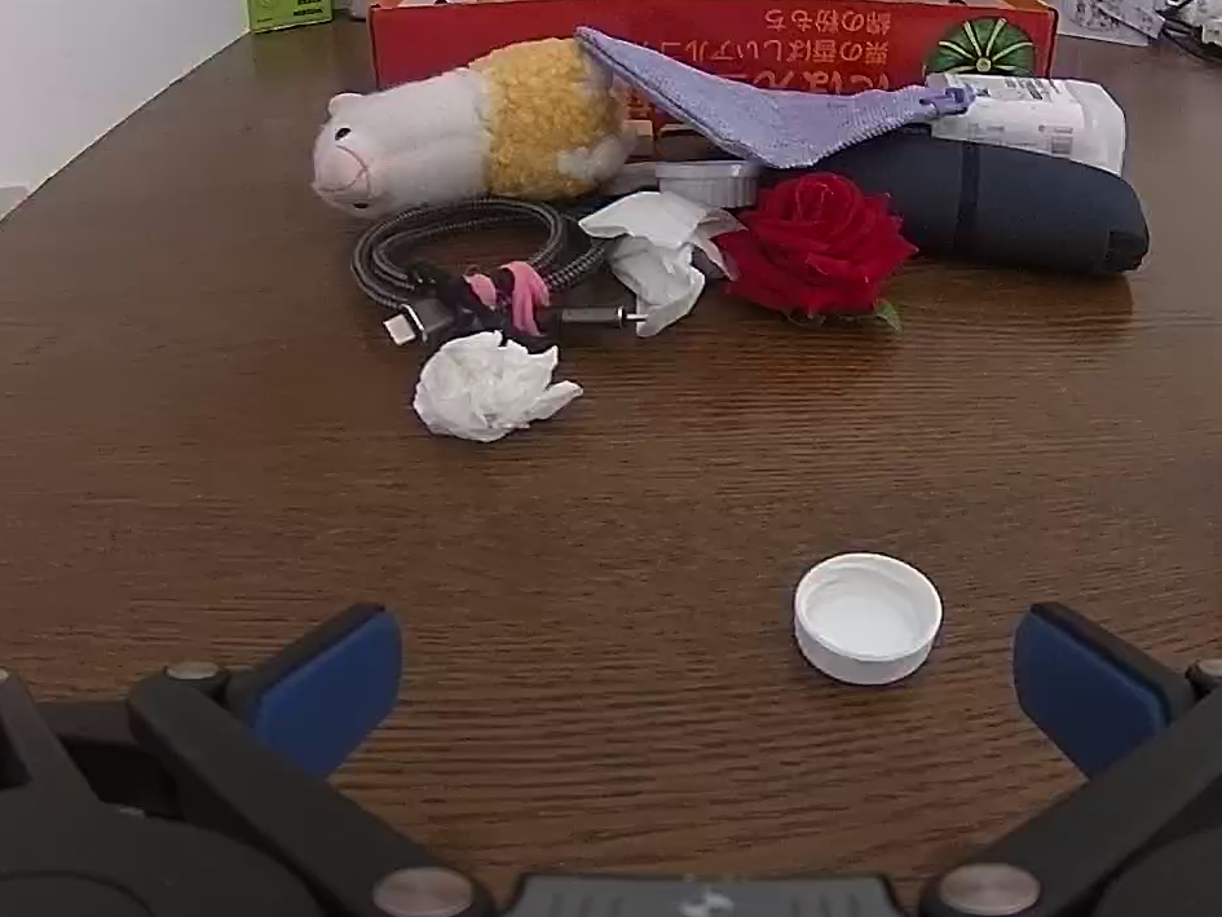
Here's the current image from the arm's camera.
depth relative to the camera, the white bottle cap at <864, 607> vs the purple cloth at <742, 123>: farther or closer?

Closer

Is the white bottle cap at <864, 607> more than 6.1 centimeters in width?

Nope

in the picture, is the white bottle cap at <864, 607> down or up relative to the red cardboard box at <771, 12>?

Down

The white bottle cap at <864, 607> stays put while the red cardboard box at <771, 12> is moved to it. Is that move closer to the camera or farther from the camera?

Closer

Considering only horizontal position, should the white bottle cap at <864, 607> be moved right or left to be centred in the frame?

Left

